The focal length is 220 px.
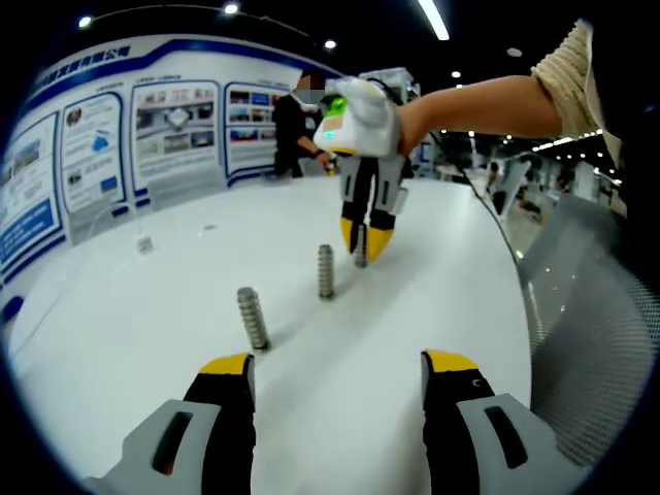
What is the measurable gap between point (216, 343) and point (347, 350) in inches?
4.46

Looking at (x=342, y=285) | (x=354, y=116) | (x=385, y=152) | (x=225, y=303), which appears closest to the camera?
(x=354, y=116)

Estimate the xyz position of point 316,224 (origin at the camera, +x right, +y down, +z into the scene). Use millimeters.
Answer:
(-36, -59, 453)

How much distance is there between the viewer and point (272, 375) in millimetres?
138

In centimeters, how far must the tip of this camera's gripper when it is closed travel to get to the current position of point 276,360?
6.4

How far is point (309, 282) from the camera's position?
255 millimetres

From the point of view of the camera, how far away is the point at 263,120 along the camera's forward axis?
2.10m

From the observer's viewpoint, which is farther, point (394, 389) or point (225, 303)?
point (225, 303)

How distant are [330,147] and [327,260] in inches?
4.21

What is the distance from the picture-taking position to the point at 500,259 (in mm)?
294

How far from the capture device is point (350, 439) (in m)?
0.09

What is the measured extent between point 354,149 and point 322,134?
35 millimetres

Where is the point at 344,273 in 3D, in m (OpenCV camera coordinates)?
(0.014, 0.026, 0.272)

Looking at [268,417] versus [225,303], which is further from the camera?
[225,303]

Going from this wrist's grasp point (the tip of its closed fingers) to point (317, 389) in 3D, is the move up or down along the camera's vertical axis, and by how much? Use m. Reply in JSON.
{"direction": "down", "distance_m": 0.035}

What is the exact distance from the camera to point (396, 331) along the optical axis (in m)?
0.18

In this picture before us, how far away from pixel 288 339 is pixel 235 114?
95.75 inches

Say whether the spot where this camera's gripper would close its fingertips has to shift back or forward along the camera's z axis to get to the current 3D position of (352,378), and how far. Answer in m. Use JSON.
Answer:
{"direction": "forward", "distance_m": 0.021}

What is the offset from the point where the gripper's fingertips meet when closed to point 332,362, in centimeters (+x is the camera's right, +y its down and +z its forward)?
(-0.4, 2.5, 3.5)

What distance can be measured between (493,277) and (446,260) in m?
0.08

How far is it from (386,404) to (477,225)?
507 mm

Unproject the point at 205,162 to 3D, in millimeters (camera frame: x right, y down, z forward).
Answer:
(-1241, -877, 1743)

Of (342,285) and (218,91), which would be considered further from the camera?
(218,91)

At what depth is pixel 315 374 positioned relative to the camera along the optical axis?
141mm

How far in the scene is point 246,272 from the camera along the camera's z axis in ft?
0.89

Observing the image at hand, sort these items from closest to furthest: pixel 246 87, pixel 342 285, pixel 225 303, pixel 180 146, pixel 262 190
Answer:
pixel 225 303
pixel 342 285
pixel 262 190
pixel 180 146
pixel 246 87

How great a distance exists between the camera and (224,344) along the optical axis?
161mm
